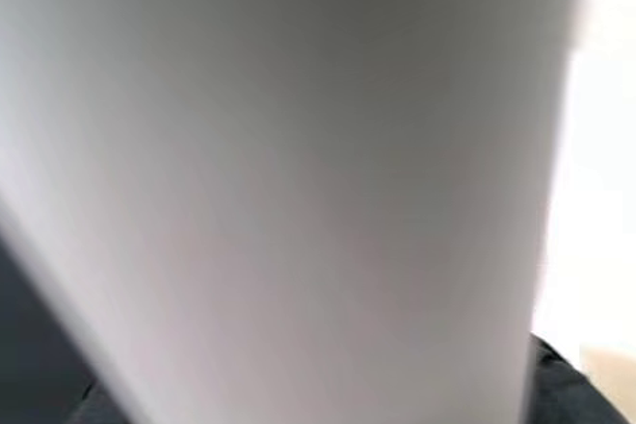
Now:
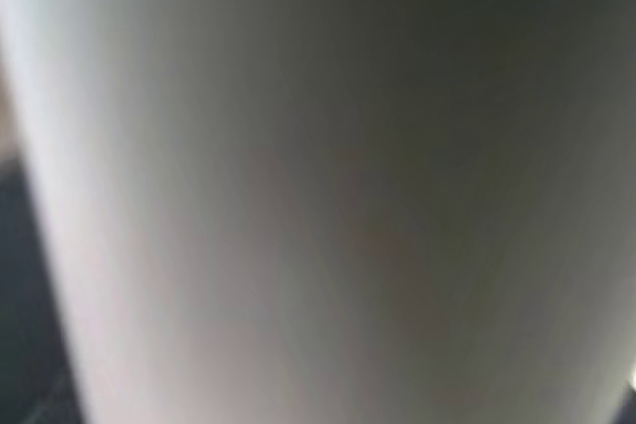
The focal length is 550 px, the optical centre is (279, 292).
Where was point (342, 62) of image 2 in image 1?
out of view
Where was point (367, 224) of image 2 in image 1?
out of view
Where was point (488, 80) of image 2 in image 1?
out of view
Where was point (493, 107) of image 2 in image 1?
out of view
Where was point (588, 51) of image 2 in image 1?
out of view
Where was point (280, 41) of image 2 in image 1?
out of view
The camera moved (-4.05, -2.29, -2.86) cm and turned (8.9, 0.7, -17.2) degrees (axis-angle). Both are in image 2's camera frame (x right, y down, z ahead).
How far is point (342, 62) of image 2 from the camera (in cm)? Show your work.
Same point in image 1: out of view, so can't triangulate
Estimated depth ≈ 4.4 cm
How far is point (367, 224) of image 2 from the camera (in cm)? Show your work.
Same point in image 1: out of view, so can't triangulate
Estimated depth ≈ 4.7 cm
